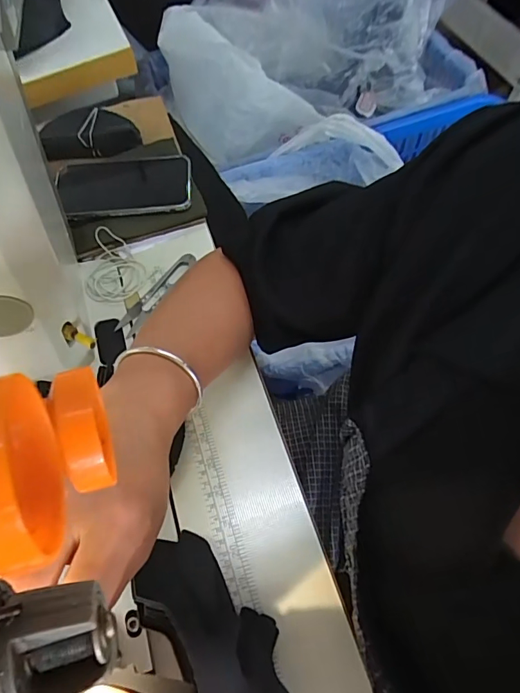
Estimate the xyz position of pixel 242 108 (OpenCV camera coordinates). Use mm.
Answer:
(-35, -420, 806)

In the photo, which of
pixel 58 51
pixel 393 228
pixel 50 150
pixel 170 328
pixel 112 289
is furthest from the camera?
pixel 58 51

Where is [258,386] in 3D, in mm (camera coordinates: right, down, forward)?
(-3, 38, 434)

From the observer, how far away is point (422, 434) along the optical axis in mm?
269

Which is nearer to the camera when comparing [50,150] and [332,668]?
[332,668]

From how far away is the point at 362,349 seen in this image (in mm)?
310

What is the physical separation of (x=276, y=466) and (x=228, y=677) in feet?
0.53

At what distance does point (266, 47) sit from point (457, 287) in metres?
0.92

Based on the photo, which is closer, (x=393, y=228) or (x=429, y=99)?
(x=393, y=228)

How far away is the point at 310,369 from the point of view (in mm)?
643

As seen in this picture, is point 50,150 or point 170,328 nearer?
point 170,328

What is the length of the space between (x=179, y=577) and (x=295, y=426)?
0.924ft

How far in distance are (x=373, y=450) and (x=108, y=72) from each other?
0.72 meters

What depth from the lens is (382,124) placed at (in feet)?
2.84

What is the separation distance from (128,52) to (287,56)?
36.9cm

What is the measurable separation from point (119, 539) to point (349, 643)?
25.9 centimetres

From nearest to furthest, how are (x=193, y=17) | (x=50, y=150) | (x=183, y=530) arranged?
(x=183, y=530) < (x=50, y=150) < (x=193, y=17)

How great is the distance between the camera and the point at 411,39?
35.79 inches

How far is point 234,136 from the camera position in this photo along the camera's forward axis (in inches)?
32.34

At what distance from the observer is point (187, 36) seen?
827 mm

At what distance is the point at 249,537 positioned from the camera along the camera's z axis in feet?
1.24

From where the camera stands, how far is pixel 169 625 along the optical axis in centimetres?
32.0

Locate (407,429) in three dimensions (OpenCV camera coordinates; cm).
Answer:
(8.7, 5.0, 27.8)
